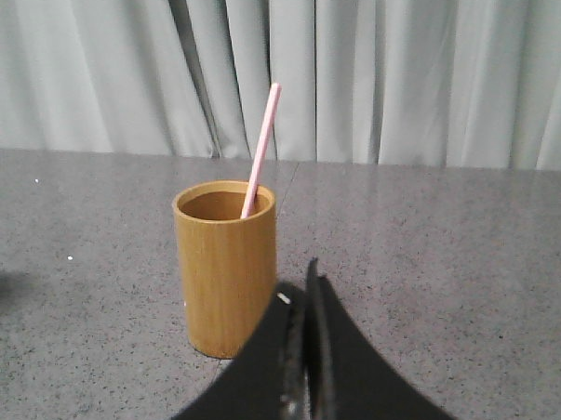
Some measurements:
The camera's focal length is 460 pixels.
Direction to move the gripper sideways, away from the tan bamboo cylinder @ column 225, row 268: right.
Considering only the image's vertical axis, the way the tan bamboo cylinder @ column 225, row 268 lies from the pale pink chopstick @ column 261, row 150 is down.
From the camera's view, the hand is located, with respect to the pale pink chopstick @ column 261, row 150, on the right.
